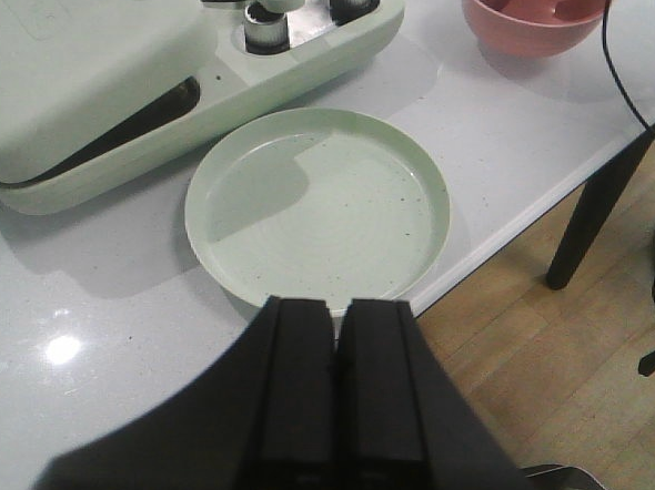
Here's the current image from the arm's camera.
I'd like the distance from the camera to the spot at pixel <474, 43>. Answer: approximately 51.3cm
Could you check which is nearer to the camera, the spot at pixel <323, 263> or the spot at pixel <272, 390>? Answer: the spot at pixel <272, 390>
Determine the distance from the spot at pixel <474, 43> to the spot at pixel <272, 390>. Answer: approximately 50.3cm
